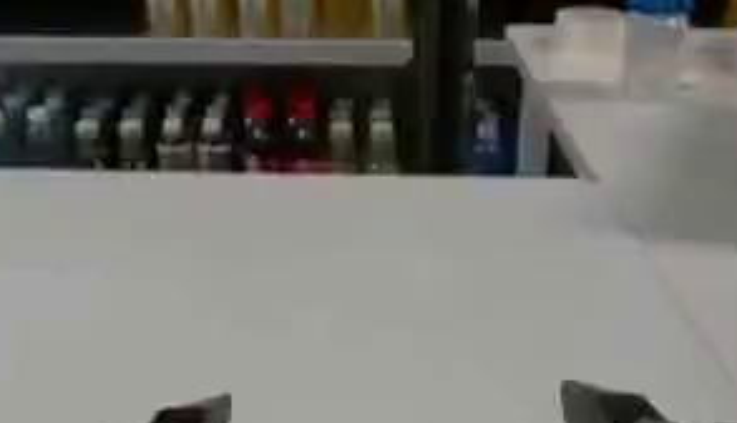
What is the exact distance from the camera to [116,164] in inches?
57.83

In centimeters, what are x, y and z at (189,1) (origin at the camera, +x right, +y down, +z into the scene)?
(-28.8, -33.8, 135.9)

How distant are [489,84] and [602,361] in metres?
1.057

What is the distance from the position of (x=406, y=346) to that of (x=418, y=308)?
42mm

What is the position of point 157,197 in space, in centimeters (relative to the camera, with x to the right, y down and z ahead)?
(-16.2, -1.0, 64.4)

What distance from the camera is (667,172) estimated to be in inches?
28.22

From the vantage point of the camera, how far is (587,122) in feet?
2.749

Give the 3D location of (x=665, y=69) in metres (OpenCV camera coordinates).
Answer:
(0.321, -0.153, 0.897)

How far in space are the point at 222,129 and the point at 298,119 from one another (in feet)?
0.431

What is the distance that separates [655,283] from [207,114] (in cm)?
108.1

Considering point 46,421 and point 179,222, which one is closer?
point 46,421

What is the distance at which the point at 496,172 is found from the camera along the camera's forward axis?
4.748ft

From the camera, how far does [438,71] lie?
51.37 inches

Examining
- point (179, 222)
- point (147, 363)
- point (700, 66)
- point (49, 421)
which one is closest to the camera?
point (49, 421)

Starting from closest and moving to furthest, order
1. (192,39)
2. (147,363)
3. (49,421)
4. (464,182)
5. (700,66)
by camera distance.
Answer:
(49,421), (147,363), (464,182), (700,66), (192,39)

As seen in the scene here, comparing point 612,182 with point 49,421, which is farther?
point 612,182

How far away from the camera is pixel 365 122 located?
151.4cm

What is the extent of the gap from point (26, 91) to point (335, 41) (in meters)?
0.592

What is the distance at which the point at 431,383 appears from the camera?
43.5cm

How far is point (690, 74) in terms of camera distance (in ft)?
3.292

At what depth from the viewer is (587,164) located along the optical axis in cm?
73.6

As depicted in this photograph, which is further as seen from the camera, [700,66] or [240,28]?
[240,28]

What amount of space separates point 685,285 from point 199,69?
121.6 cm
